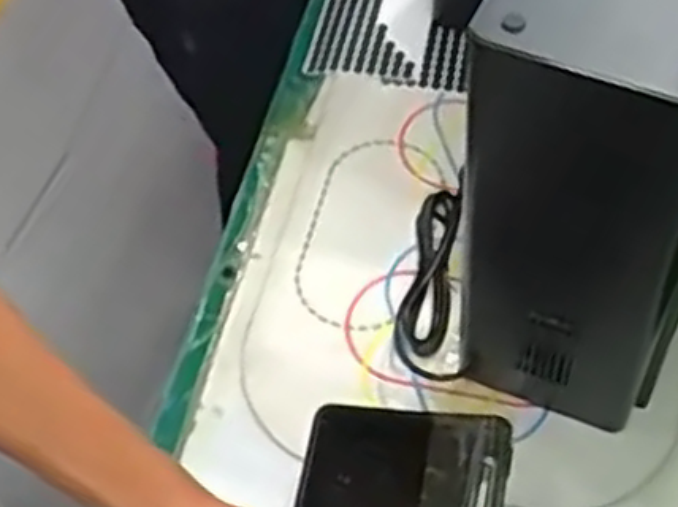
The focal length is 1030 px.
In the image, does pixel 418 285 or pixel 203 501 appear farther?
pixel 418 285

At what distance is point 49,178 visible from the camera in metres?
2.143

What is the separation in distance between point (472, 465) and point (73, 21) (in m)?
1.600

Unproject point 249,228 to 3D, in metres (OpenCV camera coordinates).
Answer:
(-0.073, -0.020, 0.868)

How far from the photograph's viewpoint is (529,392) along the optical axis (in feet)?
2.432

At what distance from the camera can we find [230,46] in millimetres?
977

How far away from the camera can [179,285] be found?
6.811 ft

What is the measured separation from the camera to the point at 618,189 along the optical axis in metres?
0.523

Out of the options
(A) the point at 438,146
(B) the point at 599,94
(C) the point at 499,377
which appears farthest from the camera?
(A) the point at 438,146

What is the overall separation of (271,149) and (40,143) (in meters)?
1.331

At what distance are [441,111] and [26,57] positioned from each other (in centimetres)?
136.5

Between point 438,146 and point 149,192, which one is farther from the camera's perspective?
point 149,192

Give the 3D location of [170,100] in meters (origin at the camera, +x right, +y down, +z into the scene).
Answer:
(-0.316, -0.288, 2.002)

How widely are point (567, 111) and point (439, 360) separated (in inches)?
12.42

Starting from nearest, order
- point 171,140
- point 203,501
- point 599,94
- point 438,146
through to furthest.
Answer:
point 599,94, point 203,501, point 438,146, point 171,140

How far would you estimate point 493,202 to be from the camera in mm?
592

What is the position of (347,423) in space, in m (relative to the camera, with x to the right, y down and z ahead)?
(0.006, 0.119, 0.720)

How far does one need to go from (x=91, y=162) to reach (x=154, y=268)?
0.243m

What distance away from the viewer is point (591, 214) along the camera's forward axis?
550 mm

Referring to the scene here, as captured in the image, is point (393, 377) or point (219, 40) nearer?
point (393, 377)

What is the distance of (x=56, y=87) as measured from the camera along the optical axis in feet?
6.892

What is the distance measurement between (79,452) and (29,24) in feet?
5.697

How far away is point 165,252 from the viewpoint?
81.51 inches
